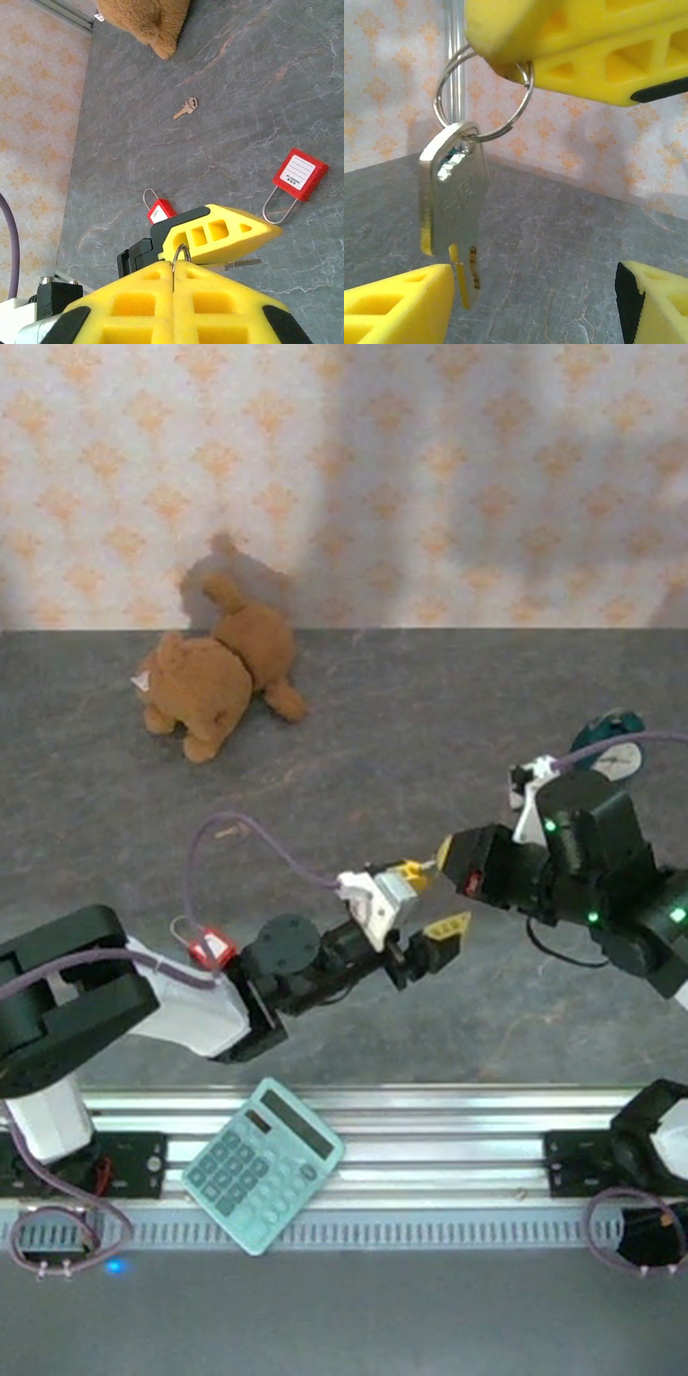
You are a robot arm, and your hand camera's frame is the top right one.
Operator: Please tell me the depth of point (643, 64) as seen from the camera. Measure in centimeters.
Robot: approximately 5.9 centimeters
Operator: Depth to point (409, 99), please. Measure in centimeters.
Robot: approximately 68.1 centimeters
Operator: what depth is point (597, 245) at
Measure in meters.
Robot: approximately 0.406 meters
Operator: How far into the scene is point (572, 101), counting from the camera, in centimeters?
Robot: approximately 60.8 centimeters
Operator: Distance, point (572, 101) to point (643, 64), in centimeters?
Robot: approximately 57.3 centimeters
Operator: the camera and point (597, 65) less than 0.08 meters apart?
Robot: yes
